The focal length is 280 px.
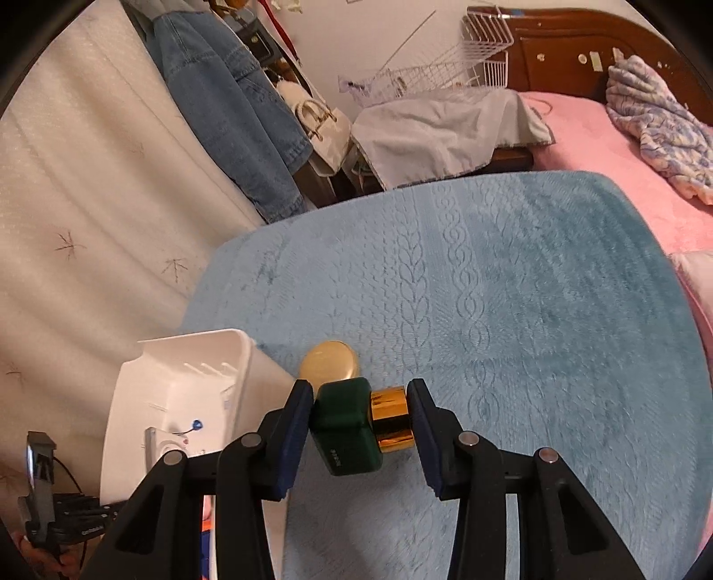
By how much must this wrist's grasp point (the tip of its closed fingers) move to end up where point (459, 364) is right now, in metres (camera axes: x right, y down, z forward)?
(0.073, 0.001, 0.066)

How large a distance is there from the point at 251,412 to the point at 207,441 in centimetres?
14.0

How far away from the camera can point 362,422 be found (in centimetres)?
9.8

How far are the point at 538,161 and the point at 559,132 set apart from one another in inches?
4.72

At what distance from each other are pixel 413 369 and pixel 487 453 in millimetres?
144

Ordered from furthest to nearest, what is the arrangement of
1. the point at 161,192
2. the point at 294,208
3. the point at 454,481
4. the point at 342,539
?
the point at 294,208
the point at 161,192
the point at 342,539
the point at 454,481

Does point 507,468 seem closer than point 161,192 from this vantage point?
Yes

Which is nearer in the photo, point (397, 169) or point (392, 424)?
point (392, 424)

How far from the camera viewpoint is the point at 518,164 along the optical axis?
0.568 metres

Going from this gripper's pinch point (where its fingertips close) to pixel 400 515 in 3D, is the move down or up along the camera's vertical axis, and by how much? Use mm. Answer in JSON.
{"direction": "down", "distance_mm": 102}

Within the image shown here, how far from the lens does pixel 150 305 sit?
0.341 m

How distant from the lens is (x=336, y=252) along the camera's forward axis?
1.021 ft

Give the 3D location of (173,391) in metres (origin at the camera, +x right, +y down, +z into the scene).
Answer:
(-0.251, 0.103, 0.299)

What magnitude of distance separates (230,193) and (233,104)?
222mm

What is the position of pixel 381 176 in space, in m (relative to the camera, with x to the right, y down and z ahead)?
(0.055, -0.353, 0.644)

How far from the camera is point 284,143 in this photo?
539 millimetres

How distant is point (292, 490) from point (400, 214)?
0.997 ft

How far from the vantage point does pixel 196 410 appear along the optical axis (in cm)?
26.8

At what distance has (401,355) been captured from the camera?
21.8 cm

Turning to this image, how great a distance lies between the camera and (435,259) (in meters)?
0.254

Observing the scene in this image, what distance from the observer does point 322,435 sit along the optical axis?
101 mm

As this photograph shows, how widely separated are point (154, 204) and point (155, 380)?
311 millimetres

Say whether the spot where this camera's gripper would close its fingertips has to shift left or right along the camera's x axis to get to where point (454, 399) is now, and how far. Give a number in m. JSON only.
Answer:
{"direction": "right", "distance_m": 0.066}

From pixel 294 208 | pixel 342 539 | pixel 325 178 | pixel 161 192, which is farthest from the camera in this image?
pixel 325 178

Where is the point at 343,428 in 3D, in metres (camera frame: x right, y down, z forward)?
(-0.006, 0.043, 0.098)

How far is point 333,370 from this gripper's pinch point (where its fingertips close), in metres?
0.090

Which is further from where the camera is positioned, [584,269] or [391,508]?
[584,269]
